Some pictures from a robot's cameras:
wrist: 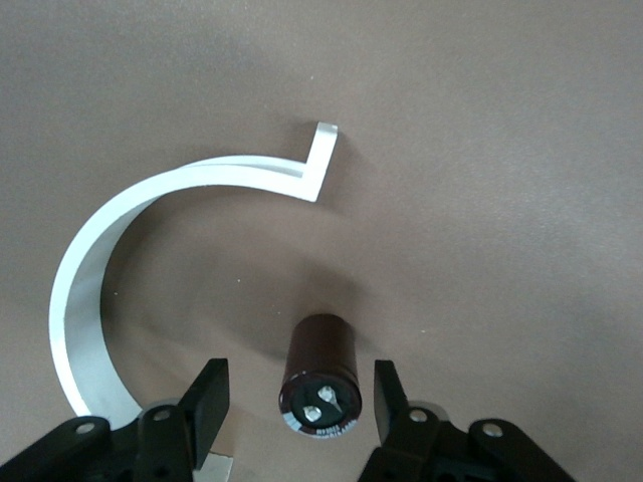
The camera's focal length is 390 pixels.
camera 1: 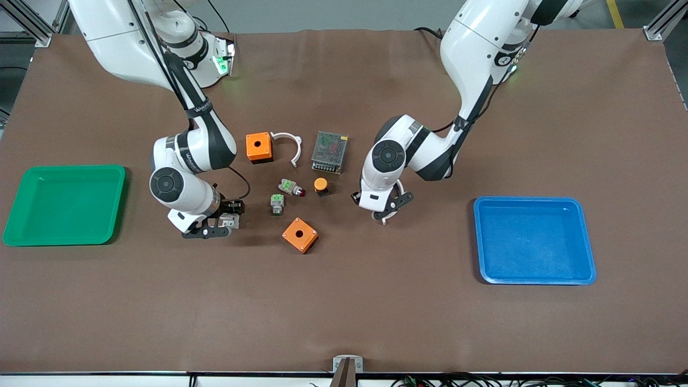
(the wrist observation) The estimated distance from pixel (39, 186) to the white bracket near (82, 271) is 4.5 cm.
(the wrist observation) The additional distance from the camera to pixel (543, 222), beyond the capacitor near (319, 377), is 2.6 cm.
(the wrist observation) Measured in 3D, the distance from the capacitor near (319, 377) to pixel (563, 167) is 12.5 cm.
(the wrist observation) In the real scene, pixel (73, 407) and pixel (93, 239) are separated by 7.8 cm, point to point.
